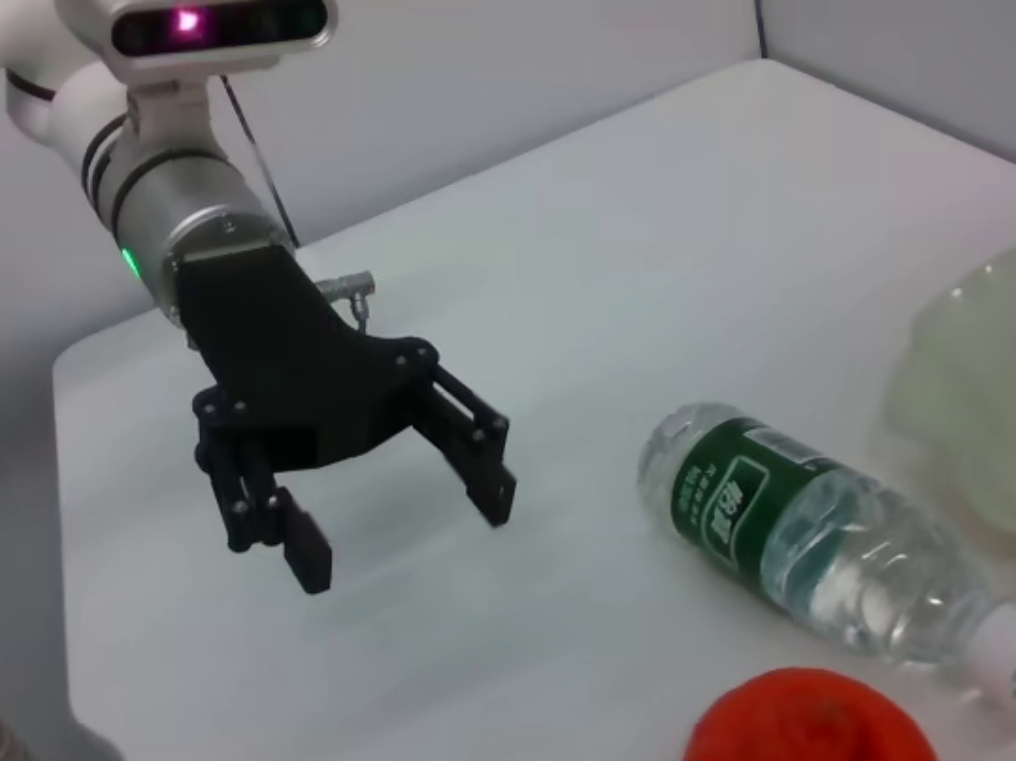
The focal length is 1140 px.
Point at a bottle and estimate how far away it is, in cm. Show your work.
Position in the image: (832, 545)
Edges: (810, 628), (888, 489)
Span in the image = √((888 − 810)² + (628 − 489)²) = 159 px
Real span ≈ 6.0 cm
Depth = focal length × real span / span in the image = 1140 × 6.0 / 159 = 43.0 cm
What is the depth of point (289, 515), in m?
0.389
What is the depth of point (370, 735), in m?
0.476
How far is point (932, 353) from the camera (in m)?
0.502
